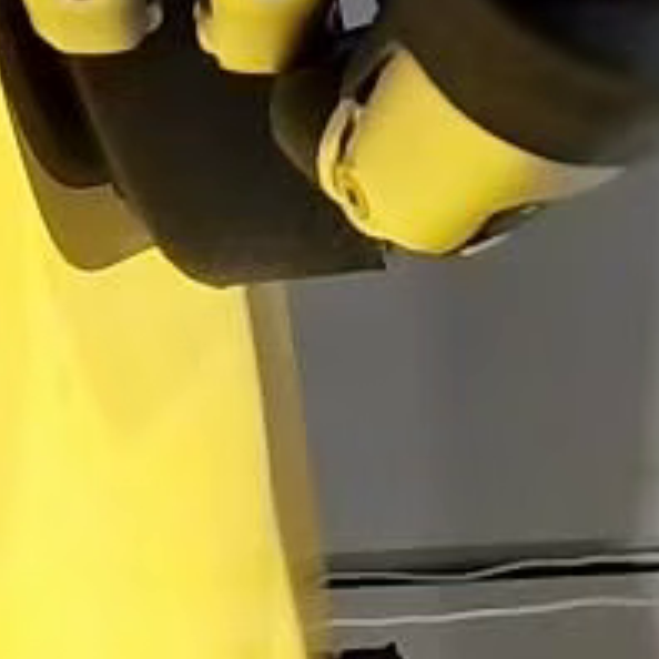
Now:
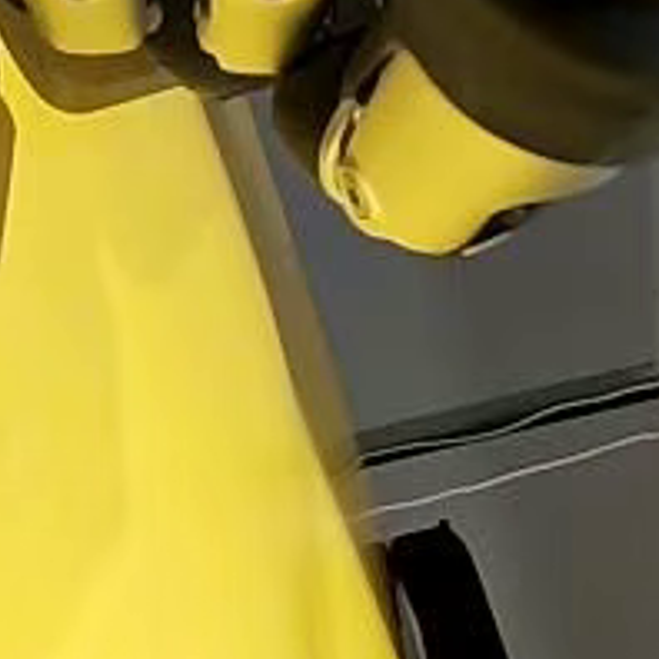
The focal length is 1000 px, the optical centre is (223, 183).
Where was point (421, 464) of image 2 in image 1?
[385, 594]
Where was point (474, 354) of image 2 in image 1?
[454, 496]
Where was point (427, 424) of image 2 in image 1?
[397, 558]
